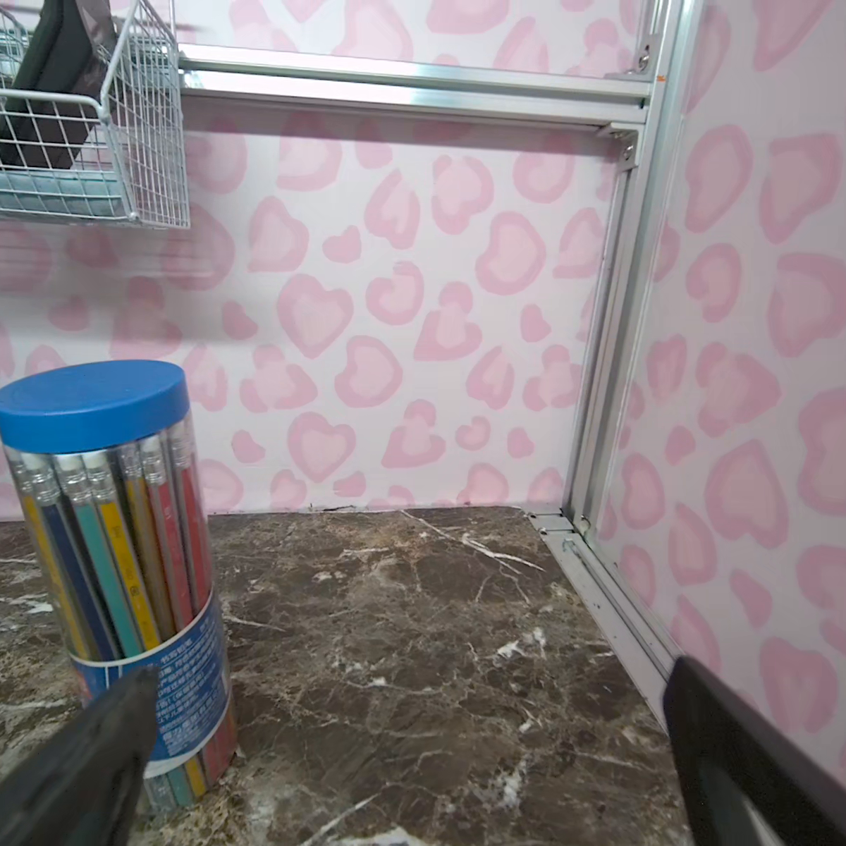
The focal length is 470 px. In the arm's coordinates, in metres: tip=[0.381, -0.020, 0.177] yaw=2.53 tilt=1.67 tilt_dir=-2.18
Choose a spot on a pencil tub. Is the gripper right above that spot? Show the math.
Pencil tub: at (110, 555)
Spot straight below the gripper: below the image
Error right in the image ≈ -0.113 m
Error up in the image ≈ 0.083 m
Image right, in the arm's axes = (cos(yaw), sin(yaw)) = (cos(2.53), sin(2.53)) = (-0.819, 0.574)
Image up, in the arm's axes = (-sin(yaw), cos(yaw)) = (-0.574, -0.819)
Move = error right × image right + error up × image up = -0.113 × (-0.819, 0.574) + 0.083 × (-0.574, -0.819) = (0.045, -0.133) m
Target = tip + move = (0.381, -0.020) + (0.045, -0.133) = (0.426, -0.153) m
Length of the move = √(0.045² + (-0.133)²) = 0.140 m
Lined up (within 0.02 m)? 0.140 ≥ 0.02, so no
